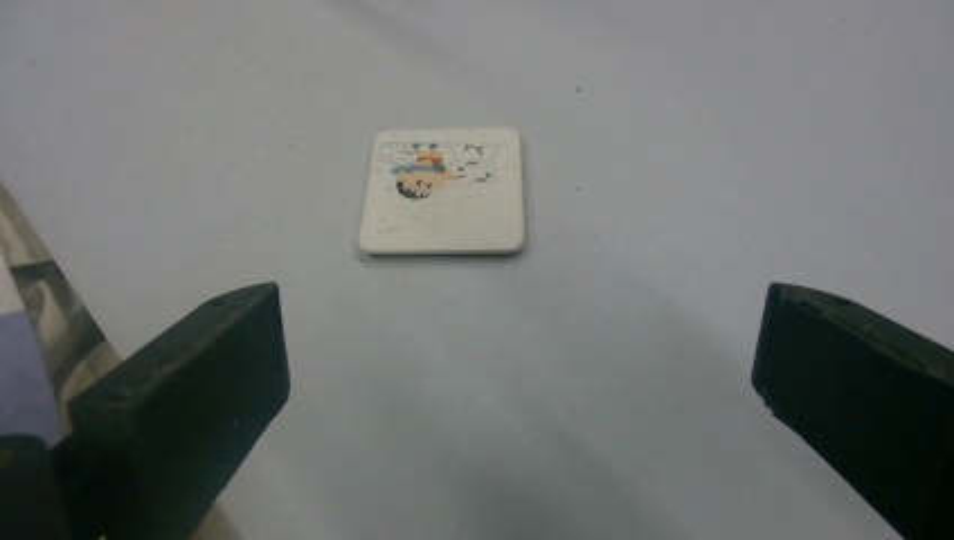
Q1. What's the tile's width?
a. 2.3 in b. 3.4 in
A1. a.

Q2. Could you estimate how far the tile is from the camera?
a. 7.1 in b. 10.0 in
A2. a.

